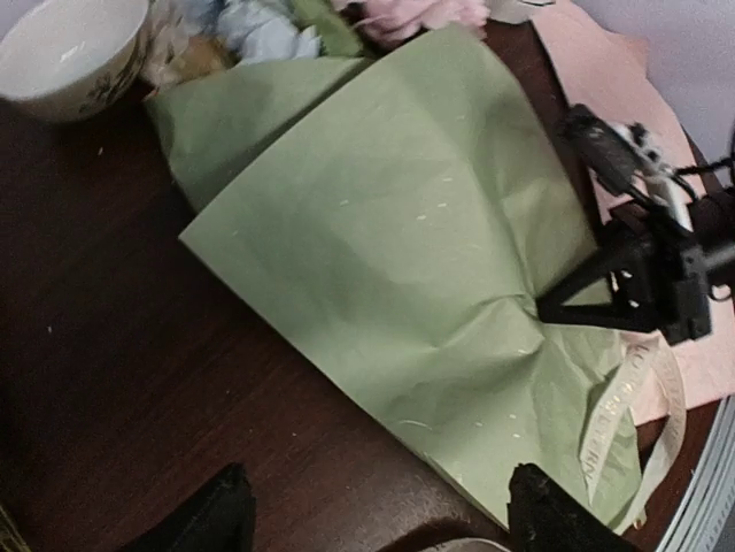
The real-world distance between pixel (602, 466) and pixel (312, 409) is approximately 205mm.
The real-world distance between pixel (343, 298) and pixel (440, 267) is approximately 52mm.
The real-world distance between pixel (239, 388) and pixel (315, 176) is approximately 122mm.
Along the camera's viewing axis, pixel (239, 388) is 203mm out.
